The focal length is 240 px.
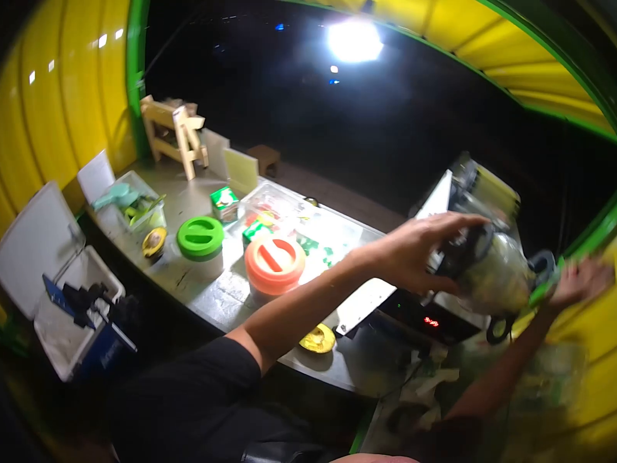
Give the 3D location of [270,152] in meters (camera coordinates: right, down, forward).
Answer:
(-0.395, -0.803, 2.322)

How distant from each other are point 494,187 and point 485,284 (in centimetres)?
23.4

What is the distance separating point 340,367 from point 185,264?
1.868ft

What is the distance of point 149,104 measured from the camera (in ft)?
2.264

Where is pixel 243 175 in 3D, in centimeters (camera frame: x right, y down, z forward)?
(-24.5, -20.3, 84.6)

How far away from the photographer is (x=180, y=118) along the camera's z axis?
66.4 cm

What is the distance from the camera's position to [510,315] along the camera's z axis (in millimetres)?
240

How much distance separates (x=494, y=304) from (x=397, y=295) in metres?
0.178

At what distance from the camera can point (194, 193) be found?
887mm

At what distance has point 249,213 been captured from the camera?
802 mm

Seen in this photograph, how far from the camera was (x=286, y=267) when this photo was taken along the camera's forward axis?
51.1 centimetres

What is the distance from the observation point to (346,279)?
0.990 ft

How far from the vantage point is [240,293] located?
0.677 meters

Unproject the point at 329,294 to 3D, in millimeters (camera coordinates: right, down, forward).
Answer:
(28, 85, 314)

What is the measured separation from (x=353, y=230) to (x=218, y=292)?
1.551 ft

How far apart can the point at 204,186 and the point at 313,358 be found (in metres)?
0.772

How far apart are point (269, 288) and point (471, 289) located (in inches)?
15.26

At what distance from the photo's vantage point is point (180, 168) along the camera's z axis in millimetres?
929
